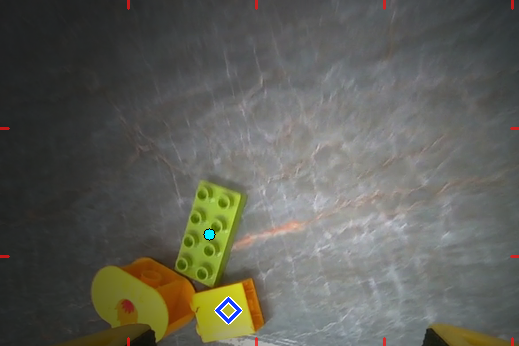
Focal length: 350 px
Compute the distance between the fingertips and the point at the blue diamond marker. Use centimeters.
12.8
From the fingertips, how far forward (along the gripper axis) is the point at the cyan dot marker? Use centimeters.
12.6
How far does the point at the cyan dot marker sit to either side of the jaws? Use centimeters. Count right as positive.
-5.1
